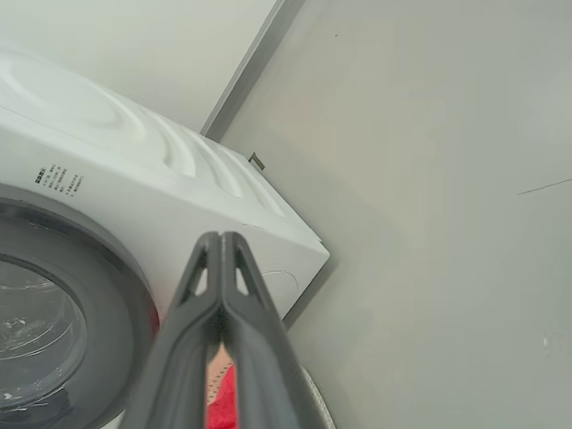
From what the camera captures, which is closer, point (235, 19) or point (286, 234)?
point (286, 234)

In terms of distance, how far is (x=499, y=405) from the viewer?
1.428ft

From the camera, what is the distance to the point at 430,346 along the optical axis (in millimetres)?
513

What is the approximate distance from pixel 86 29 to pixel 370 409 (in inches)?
34.46

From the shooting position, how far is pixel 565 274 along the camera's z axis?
443 mm

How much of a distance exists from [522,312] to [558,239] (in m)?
0.084

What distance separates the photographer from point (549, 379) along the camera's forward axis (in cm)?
41.4

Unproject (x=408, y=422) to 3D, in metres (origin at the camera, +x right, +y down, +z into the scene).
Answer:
(0.138, 0.239, 0.493)

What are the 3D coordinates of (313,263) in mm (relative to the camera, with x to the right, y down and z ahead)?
(36, 69, 582)

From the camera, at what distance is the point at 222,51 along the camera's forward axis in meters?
0.944

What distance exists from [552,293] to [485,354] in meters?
0.090

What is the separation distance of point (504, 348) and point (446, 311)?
0.075 m

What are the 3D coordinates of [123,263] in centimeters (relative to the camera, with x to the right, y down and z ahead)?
(-18.2, 5.6, 42.4)

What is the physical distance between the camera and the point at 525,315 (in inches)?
17.86

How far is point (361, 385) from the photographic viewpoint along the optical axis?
0.556 metres

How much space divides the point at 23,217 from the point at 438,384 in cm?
47.9

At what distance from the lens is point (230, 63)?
0.971 meters

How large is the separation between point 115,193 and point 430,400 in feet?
1.380

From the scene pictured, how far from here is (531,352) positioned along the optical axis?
435 millimetres
